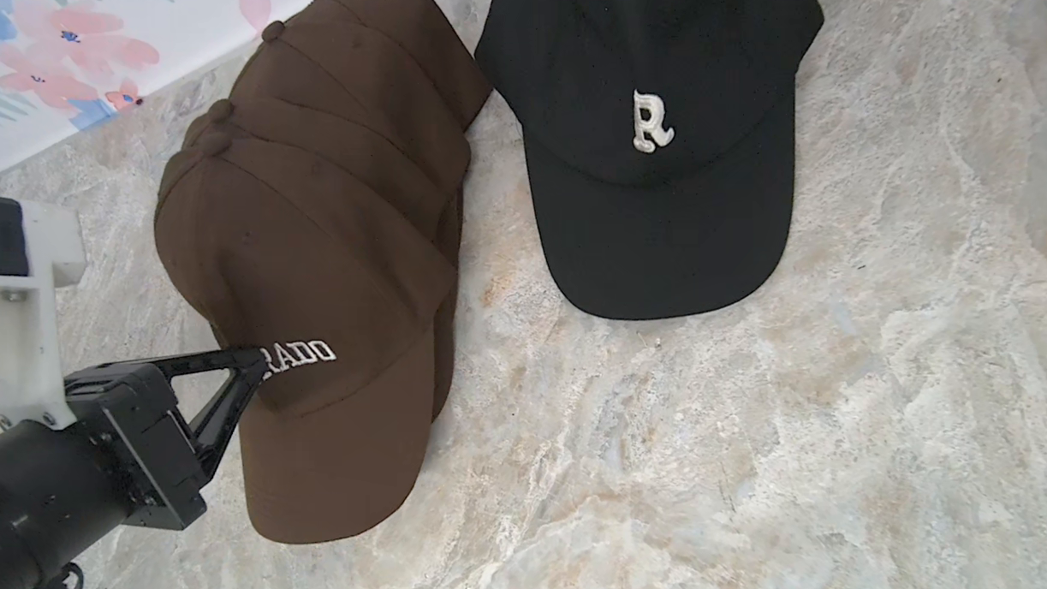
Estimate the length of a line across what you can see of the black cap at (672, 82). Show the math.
Actual size ≈ 21.2 cm
Edge pixels: (477, 47), (792, 104)
Size in the image = √((792 - 477)² + (104 - 47)²) = 320 px
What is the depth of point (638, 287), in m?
0.369
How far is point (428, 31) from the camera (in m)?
0.394
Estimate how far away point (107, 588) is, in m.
0.483
